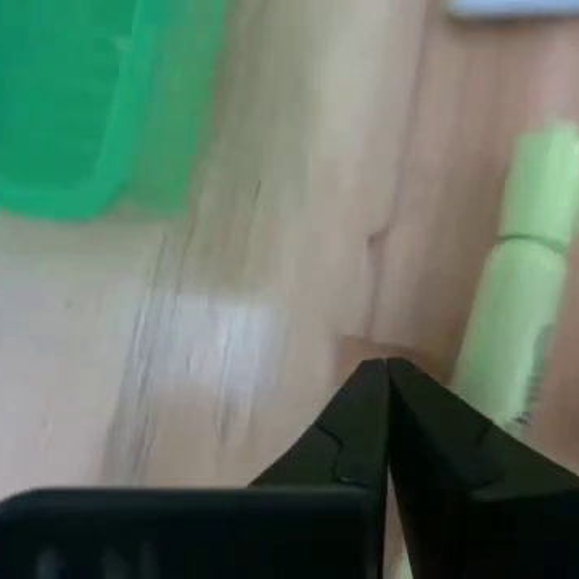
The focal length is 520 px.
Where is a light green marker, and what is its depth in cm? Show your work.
Location: (529, 275)
Opposite edges: (485, 262), (565, 285)
Apparent size = sqrt((565 - 485)^2 + (285 - 262)^2) = 83 px
Actual size ≈ 1.8 cm
Distance = focal length * actual size / apparent size = 520 * 1.8 / 83 = 11.3 cm
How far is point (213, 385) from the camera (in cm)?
12.5
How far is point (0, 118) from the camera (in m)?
0.132
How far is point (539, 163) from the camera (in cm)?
11.5
